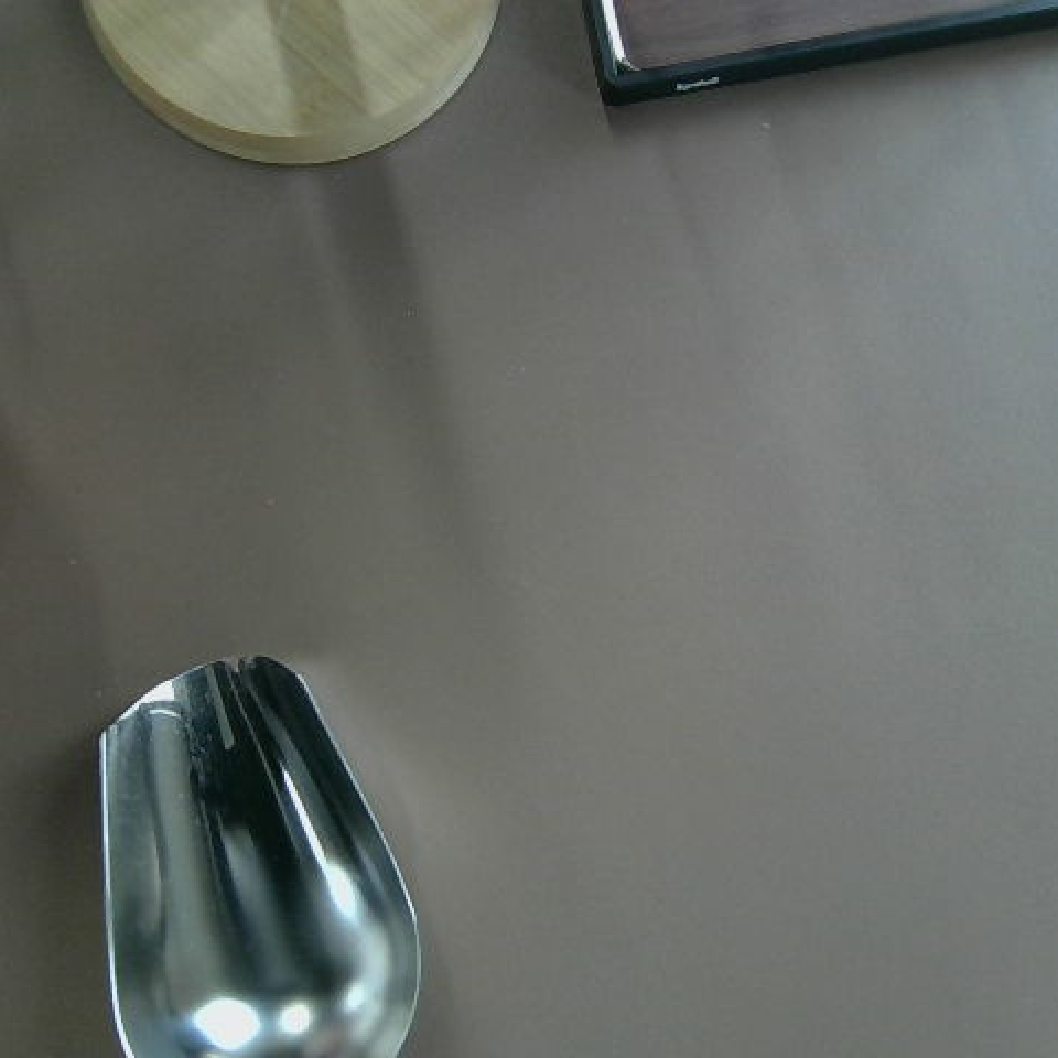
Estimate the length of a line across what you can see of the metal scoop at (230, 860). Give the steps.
True size ~ 9.1 cm
Edge pixels: (106, 865), (388, 854)
Size in pixels = sqrt((388 - 106)**2 + (865 - 854)**2) = 282 px
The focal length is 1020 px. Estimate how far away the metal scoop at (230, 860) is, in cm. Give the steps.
Distance = focal length * true size / size in pixels = 1020 * 9.1 / 282 = 32.9 cm
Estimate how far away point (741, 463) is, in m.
0.370
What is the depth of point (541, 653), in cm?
36.5
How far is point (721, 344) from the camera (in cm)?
37.2
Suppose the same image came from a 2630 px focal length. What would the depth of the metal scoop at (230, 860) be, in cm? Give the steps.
Distance = focal length * true size / size in pixels = 2630 * 9.1 / 282 = 84.9 cm
